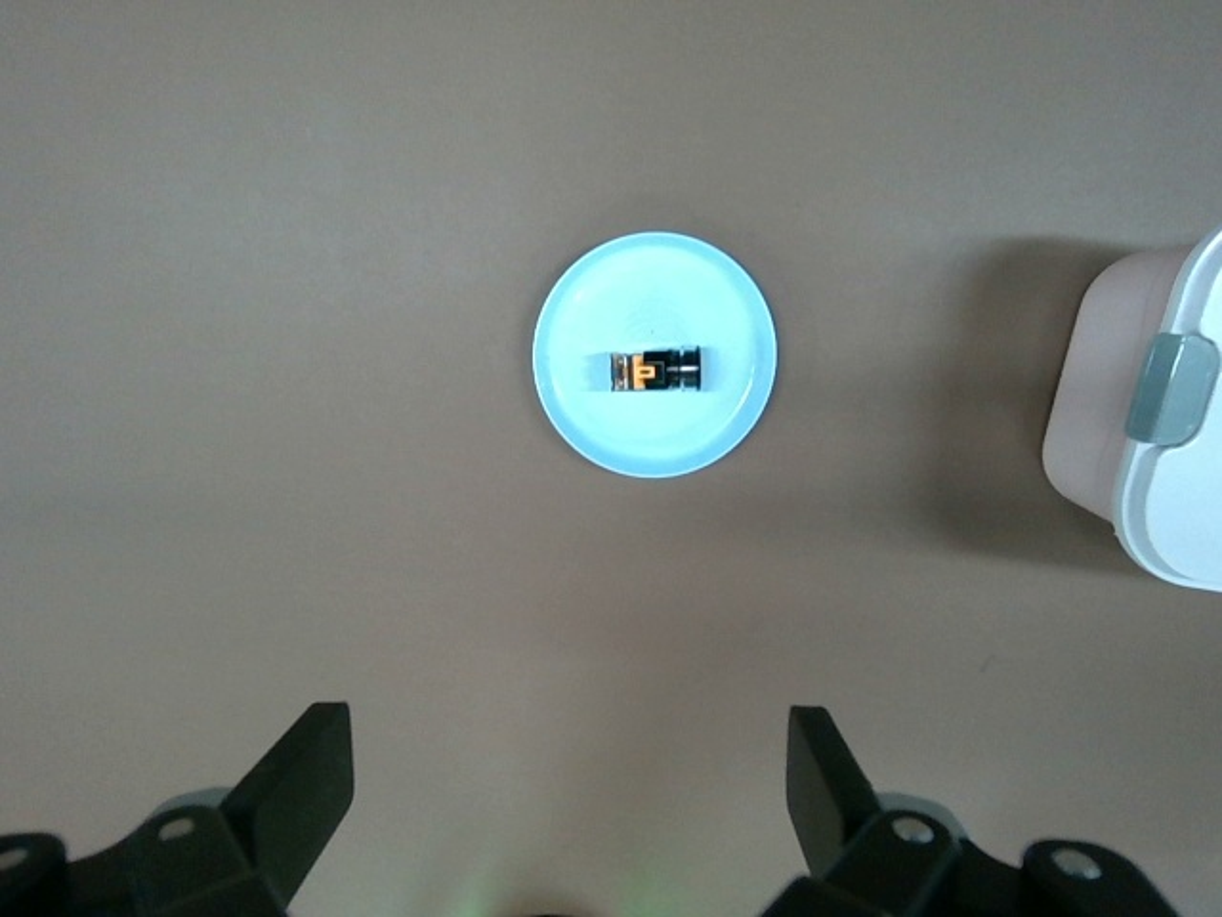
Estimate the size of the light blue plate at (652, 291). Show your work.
True size ≈ 18.6 cm
Opposite edges: (533, 355), (776, 355)
Size in the image = 776 - 533 = 243 px
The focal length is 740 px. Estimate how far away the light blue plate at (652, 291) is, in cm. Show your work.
Distance = focal length · true size / size in the image = 740 · 18.6 / 243 = 56.6 cm
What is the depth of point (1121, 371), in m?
0.486
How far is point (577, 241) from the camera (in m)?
0.564
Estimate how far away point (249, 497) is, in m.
0.607
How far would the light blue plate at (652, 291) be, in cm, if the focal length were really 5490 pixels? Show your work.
Distance = focal length · true size / size in the image = 5490 · 18.6 / 243 = 420.2 cm
